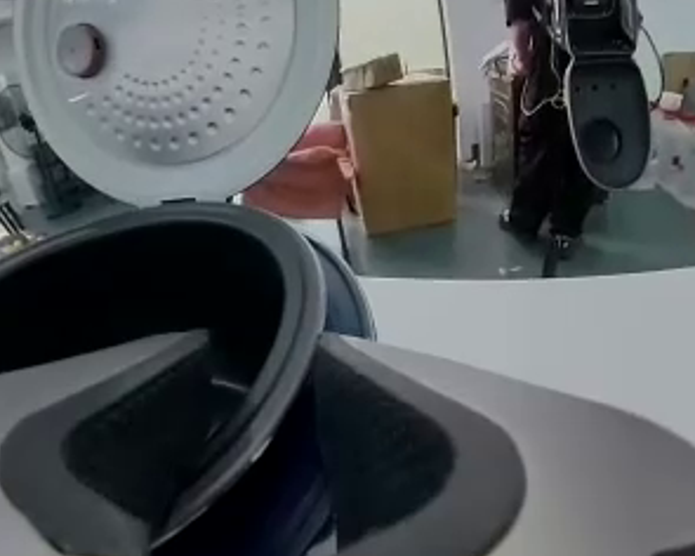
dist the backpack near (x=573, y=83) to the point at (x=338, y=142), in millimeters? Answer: 1199 millimeters
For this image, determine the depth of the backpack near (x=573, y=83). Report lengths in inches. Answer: 42 inches
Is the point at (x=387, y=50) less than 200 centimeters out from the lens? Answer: no
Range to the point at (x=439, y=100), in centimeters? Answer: 160 centimeters
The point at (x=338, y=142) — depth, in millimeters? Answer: 1886 millimeters
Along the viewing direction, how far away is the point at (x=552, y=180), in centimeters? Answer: 147 centimeters
